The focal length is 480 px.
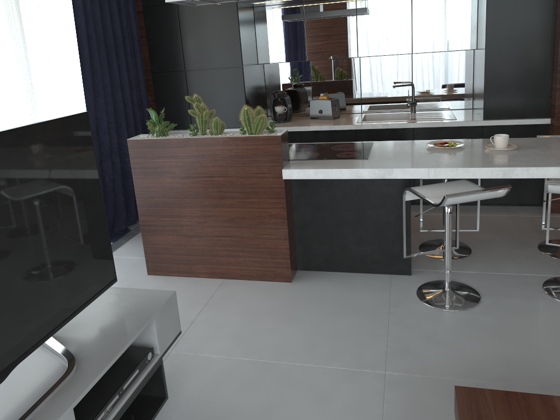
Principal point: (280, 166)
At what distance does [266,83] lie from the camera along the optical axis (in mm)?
5068

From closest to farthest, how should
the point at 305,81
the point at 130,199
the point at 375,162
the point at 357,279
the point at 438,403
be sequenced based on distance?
the point at 438,403 < the point at 375,162 < the point at 357,279 < the point at 130,199 < the point at 305,81

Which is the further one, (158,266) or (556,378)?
(158,266)

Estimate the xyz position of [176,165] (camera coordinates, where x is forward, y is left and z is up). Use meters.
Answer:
(3.09, 0.66, 0.01)

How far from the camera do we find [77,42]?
12.1 feet

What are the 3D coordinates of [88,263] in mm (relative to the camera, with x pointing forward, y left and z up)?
(1812, 717, -362)

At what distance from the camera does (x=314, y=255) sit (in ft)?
10.5

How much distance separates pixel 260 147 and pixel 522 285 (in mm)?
1756

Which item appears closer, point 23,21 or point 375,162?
point 375,162

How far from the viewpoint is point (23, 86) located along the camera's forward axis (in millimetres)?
3242

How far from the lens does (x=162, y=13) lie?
445cm

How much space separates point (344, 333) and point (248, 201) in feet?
3.24

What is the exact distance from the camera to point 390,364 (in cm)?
225

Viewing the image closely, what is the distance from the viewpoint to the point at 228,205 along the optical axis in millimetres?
3073

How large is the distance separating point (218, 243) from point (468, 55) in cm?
299

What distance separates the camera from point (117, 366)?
1.77 m

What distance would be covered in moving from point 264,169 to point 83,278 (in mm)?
1386

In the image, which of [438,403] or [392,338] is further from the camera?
[392,338]

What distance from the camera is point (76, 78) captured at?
146 inches

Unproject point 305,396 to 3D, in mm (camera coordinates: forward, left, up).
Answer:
(2087, -112, -993)

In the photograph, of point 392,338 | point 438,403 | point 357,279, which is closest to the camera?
point 438,403

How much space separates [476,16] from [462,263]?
229 cm

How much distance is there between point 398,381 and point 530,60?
2845 millimetres
